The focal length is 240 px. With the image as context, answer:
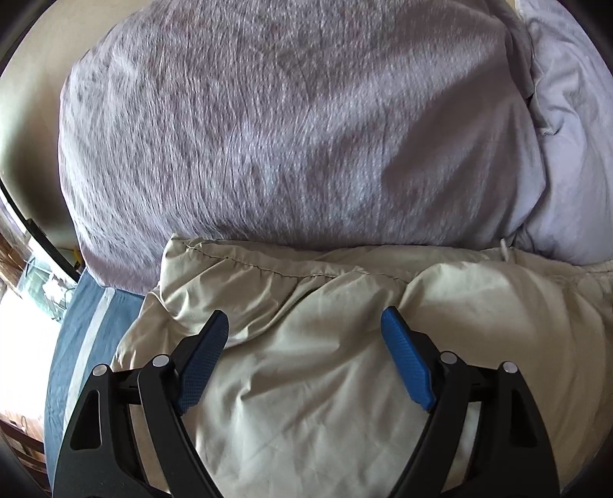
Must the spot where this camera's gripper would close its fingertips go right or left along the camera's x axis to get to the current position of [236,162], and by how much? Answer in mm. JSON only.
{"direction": "left", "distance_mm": 42}

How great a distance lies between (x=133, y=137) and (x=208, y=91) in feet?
0.246

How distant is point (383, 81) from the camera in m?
0.105

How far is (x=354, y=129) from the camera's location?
11.9cm

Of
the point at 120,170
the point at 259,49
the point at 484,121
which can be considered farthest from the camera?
the point at 120,170

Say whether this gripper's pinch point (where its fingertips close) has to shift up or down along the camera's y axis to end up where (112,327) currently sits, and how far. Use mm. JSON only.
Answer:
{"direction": "down", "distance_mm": 78}

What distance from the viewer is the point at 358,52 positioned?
9.5cm

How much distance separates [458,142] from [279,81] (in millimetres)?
121

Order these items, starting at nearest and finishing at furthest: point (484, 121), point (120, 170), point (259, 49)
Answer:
1. point (259, 49)
2. point (484, 121)
3. point (120, 170)

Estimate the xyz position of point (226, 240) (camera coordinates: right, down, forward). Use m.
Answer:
(-0.060, -0.007, 0.172)

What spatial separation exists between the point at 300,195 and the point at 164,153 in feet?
0.336

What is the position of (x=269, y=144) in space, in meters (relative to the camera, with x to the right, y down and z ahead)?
(-0.021, -0.061, 0.128)

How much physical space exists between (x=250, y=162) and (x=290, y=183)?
0.028 meters

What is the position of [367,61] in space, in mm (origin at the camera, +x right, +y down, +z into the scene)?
(35, -105, 98)

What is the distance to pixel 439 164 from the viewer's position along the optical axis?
12.9 cm

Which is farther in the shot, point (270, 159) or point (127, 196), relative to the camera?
point (127, 196)

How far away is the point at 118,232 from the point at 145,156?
0.103m

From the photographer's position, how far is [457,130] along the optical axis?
0.119 m

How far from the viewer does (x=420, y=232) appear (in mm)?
156

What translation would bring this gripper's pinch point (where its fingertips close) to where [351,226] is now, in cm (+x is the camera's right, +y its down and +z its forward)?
(3.0, -4.9, 2.0)

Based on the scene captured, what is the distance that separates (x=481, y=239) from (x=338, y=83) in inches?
6.99

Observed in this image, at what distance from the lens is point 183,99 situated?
0.113 m

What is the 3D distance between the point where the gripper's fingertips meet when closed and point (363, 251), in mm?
67

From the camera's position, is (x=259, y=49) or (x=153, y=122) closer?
(x=259, y=49)

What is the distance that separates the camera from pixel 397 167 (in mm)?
128

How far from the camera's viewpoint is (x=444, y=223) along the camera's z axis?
15.5 centimetres
